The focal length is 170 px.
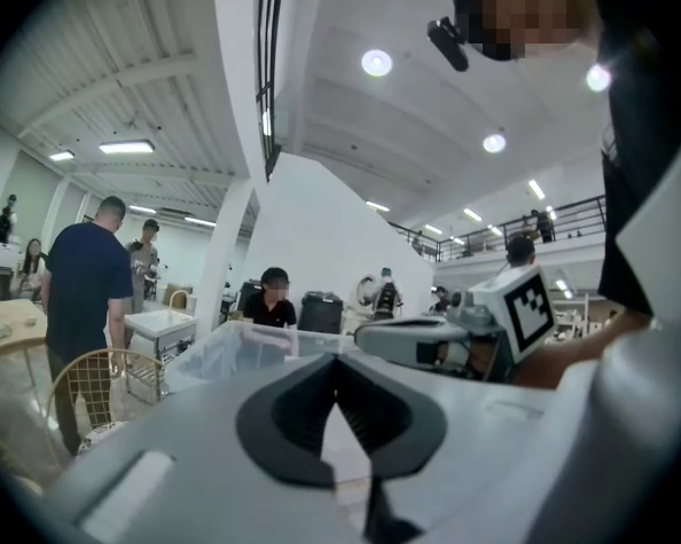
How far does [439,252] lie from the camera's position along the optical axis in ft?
19.436

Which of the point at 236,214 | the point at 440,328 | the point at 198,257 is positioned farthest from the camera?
the point at 198,257

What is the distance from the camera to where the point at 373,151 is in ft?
16.468

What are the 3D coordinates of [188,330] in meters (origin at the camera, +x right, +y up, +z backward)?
(-1.612, -0.636, -1.422)

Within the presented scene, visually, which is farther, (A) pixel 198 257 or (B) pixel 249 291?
(A) pixel 198 257

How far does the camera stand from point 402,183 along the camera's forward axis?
5.965 m

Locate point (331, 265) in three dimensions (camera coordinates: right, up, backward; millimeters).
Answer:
(-157, 128, -3158)

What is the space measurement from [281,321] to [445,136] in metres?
6.193

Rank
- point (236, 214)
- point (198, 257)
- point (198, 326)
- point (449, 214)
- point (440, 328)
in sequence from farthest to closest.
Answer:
point (449, 214)
point (198, 257)
point (236, 214)
point (198, 326)
point (440, 328)

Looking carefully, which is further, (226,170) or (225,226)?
(226,170)

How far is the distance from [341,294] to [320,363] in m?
3.097

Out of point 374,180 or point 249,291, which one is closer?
point 249,291

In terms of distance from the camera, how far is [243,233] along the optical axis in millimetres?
4302

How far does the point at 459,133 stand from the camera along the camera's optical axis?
3.595 metres

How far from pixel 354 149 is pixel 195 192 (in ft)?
15.983

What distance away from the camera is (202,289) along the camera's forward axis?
168.3cm

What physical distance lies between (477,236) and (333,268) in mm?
5606

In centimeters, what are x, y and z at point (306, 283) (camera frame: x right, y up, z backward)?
(-58.4, -19.9, -294.8)

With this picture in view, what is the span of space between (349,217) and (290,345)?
122.71 inches

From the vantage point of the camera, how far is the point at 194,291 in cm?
398.3

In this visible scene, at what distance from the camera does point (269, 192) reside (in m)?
2.885

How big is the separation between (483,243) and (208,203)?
27.207 feet

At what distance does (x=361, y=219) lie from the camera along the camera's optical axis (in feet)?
11.400
